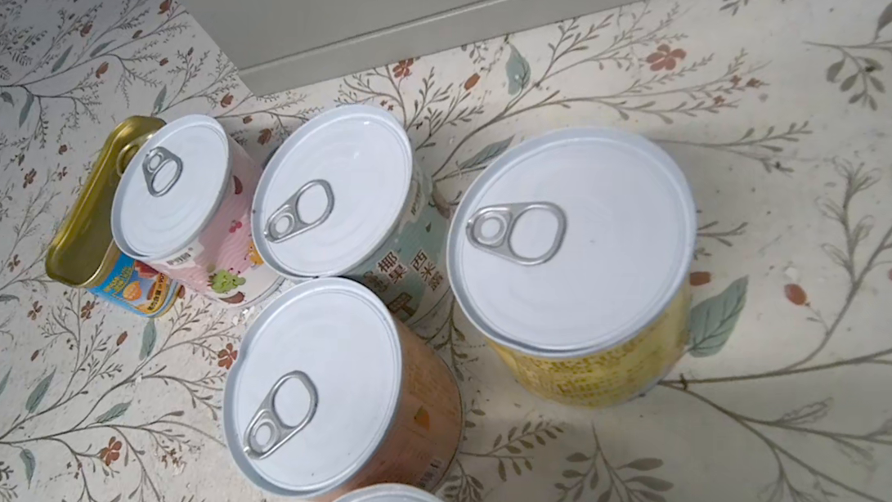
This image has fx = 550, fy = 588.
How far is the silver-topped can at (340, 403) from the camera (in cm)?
19.1
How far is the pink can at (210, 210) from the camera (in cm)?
25.0
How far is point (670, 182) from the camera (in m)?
0.16
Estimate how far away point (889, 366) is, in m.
0.18
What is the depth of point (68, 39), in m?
0.52
